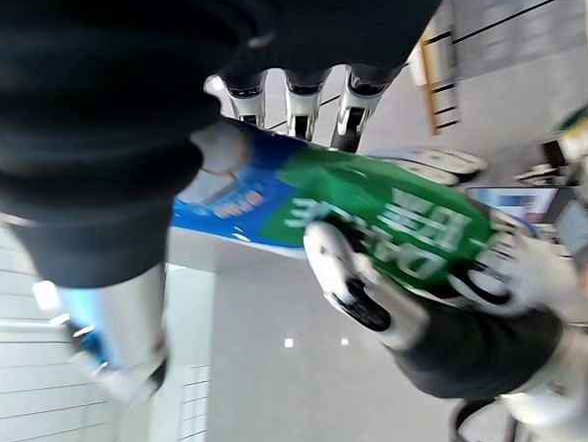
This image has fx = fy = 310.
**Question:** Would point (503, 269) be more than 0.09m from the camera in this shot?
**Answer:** yep

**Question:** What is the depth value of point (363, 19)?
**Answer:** 0.073m

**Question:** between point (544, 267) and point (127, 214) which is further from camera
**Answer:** point (544, 267)

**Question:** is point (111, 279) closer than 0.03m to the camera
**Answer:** nope

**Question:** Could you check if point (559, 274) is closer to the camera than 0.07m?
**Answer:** nope

